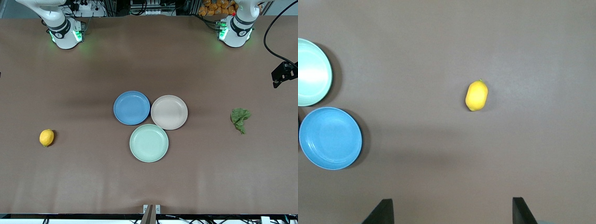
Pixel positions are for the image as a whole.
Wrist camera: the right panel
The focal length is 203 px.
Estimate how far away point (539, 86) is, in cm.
60.1
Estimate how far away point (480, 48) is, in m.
0.595
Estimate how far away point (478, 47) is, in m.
0.595
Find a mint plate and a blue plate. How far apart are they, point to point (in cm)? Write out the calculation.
Mint plate: at (313, 72), depth ≈ 60.9 cm
Blue plate: at (331, 138), depth ≈ 63.9 cm
Difference in the image plane ≈ 20.6 cm
Depth difference = 63.9 - 60.9 = 3.0 cm
Straight-line distance = sqrt(difference in the image plane^2 + depth difference^2) = sqrt(20.6^2 + 3.0^2) = 20.8 cm
